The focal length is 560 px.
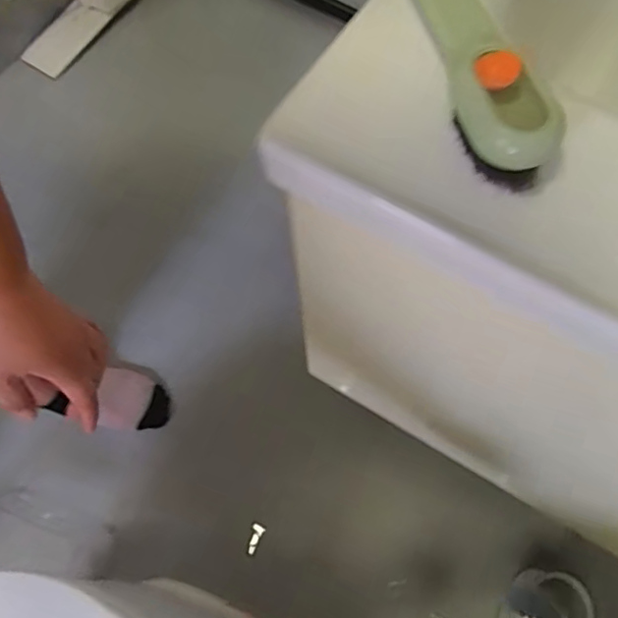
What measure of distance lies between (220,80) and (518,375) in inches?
48.70

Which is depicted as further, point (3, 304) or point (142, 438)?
point (142, 438)

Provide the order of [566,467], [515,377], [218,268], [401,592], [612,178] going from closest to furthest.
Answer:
[612,178] → [515,377] → [566,467] → [401,592] → [218,268]

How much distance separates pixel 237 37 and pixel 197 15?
0.118 metres

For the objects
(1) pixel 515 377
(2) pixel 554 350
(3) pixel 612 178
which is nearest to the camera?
(3) pixel 612 178

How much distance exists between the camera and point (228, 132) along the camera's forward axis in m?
1.411

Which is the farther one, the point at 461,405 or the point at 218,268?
the point at 218,268

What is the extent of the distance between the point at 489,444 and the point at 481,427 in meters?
0.034

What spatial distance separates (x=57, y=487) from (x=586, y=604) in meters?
0.865

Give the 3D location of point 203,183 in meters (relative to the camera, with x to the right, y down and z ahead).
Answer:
(-0.261, -0.330, 1.434)

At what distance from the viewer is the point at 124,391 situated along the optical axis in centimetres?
110.5

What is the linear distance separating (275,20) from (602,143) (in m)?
1.381

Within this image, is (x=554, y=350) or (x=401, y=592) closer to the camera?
(x=554, y=350)

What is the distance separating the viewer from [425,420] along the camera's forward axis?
62.6cm

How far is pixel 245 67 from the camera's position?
1432mm

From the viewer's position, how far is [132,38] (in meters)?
1.417

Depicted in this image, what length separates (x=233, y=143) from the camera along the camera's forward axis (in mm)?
1416

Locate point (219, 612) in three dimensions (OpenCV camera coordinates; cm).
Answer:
(-13.7, 48.7, 98.1)

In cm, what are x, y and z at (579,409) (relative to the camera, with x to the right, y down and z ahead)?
(22.1, 7.9, 43.9)

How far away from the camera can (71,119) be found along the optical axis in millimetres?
1417

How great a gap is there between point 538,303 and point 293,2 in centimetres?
145.2

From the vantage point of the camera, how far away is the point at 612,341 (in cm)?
24.7

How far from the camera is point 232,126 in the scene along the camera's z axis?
1405mm
